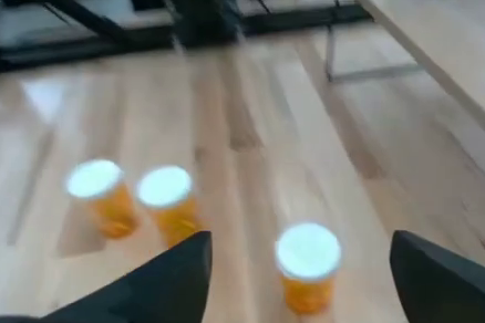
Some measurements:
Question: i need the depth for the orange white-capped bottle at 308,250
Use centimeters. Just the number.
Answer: 25

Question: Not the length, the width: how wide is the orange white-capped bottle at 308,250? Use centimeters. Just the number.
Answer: 4

